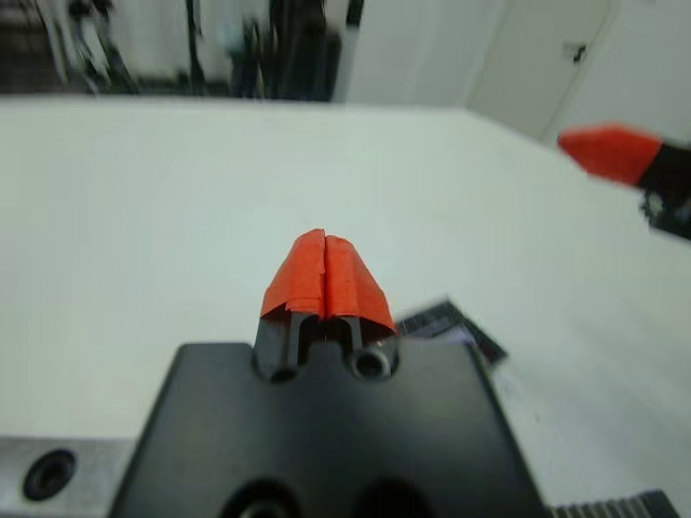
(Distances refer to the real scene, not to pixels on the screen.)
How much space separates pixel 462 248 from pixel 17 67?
10.362 ft

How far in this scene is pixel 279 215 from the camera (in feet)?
1.098

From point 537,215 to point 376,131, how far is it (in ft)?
1.021

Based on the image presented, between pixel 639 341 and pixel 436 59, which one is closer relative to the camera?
pixel 639 341

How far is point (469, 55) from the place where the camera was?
200.2 centimetres

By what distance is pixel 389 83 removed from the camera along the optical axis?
6.601ft

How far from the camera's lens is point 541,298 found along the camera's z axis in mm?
317

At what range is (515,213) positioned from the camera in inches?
18.14

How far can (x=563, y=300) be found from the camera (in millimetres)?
321

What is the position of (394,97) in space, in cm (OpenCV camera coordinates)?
(44.3, -110.5, 206.6)

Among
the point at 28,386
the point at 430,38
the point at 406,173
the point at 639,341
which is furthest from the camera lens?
the point at 430,38

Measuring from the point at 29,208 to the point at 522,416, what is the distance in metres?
0.407

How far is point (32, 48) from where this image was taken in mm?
2096

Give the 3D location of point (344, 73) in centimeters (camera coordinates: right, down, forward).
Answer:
(11.9, -118.0, 194.0)

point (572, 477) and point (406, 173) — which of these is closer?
point (572, 477)

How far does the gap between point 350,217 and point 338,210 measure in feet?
0.054

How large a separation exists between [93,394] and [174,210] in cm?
18.4

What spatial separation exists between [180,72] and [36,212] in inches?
97.63

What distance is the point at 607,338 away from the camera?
0.291 metres

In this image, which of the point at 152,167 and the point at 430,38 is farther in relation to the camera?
the point at 430,38

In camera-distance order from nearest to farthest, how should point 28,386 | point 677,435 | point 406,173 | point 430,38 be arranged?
point 28,386 < point 677,435 < point 406,173 < point 430,38

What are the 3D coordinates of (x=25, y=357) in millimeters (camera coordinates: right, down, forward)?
(-164, 47, 174)

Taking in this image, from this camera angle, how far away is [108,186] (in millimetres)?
314
